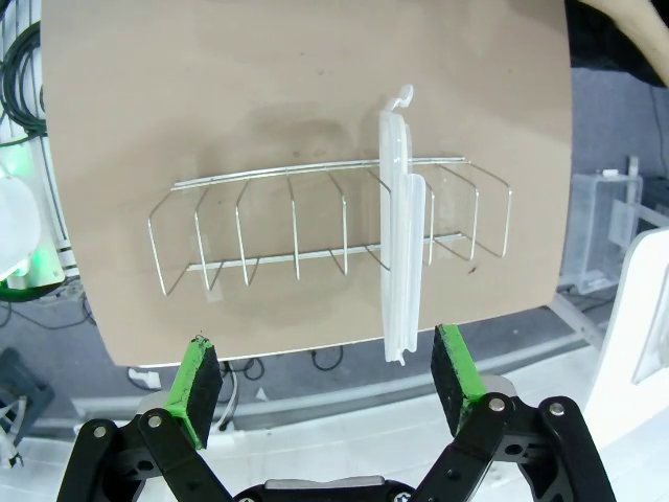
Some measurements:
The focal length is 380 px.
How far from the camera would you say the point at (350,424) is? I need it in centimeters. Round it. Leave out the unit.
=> 153
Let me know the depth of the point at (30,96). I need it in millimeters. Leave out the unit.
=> 385
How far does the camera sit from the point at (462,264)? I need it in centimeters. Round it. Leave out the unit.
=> 43
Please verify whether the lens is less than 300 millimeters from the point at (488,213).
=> No.
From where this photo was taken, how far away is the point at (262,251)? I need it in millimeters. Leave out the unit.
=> 389
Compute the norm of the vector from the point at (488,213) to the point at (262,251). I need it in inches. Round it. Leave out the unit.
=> 10
